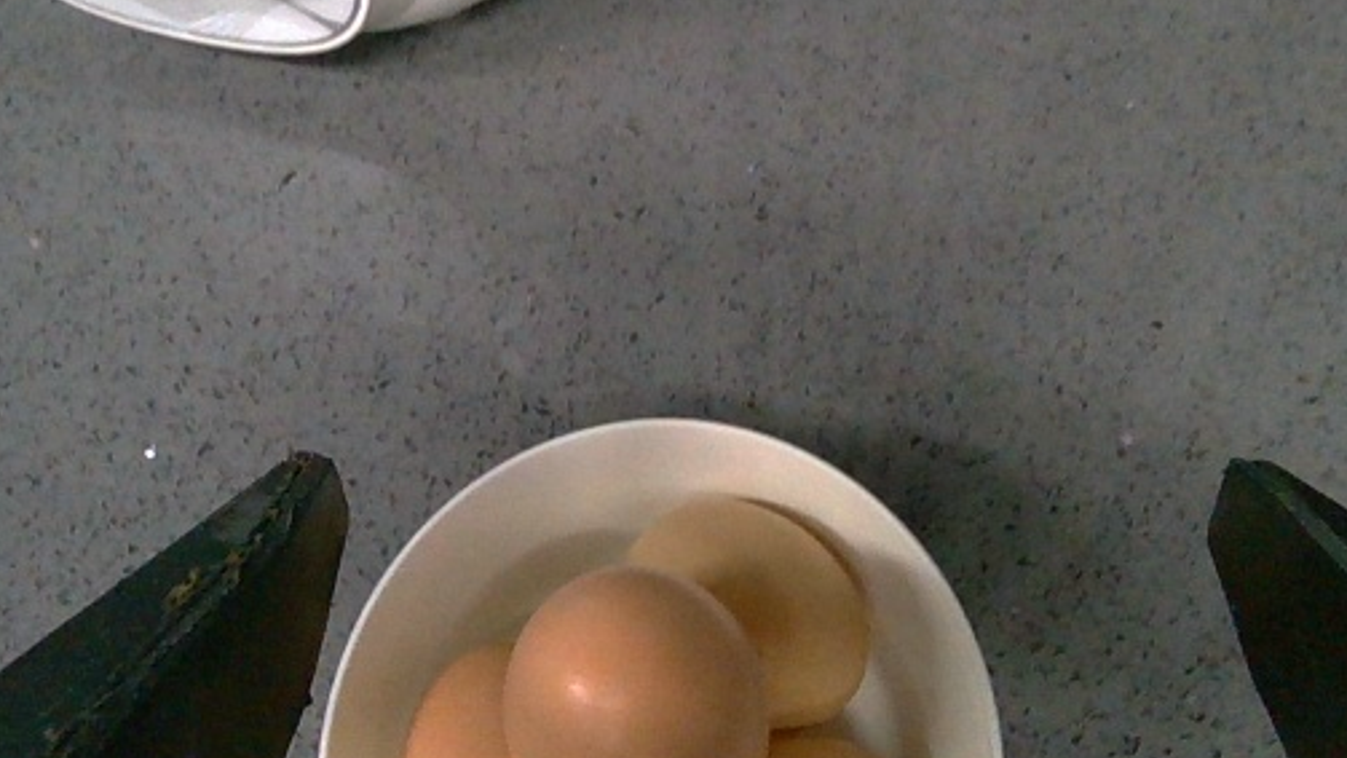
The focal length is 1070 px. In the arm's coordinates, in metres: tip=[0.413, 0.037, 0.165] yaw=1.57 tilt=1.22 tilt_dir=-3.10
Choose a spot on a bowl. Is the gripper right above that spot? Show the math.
Bowl: pixel (914, 625)
Going straight down, the gripper lands at: (775, 735)
Error right in the image ≈ 0.027 m
Error up in the image ≈ 0.027 m
Image right, in the arm's axes = (cos(yaw), sin(yaw)) = (cos(1.57), sin(1.57)) = (0.001, 1.000)
Image up, in the arm's axes = (-sin(yaw), cos(yaw)) = (-1.000, 0.001)
Move = error right × image right + error up × image up = 0.027 × (0.001, 1.000) + 0.027 × (-1.000, 0.001) = (-0.027, 0.027) m
Target = tip + move = (0.413, 0.037) + (-0.027, 0.027) = (0.386, 0.064) m
Length of the move = √((-0.027)² + 0.027²) = 0.038 m
Lined up (within 0.02 m)? 0.038 ≥ 0.02, so no
